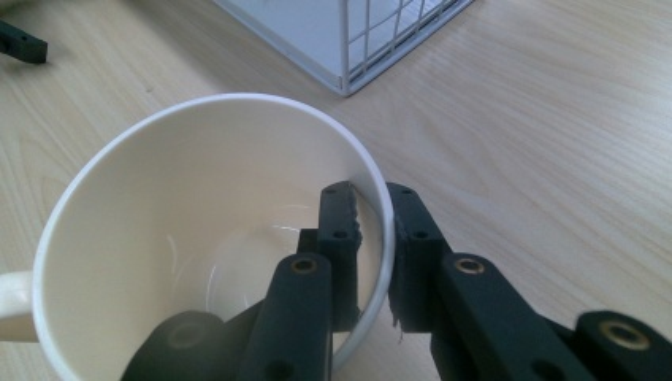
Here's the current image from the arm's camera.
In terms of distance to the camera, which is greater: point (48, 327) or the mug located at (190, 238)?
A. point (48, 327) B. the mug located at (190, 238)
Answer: B.
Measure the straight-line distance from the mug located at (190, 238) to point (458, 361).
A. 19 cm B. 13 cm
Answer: B.
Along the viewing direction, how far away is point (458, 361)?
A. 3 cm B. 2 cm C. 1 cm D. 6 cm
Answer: D.
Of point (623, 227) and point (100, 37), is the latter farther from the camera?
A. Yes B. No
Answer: A.
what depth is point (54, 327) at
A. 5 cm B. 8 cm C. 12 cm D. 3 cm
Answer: B.
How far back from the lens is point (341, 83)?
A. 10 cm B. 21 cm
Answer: B.
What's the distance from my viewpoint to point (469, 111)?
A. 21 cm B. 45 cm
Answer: A.
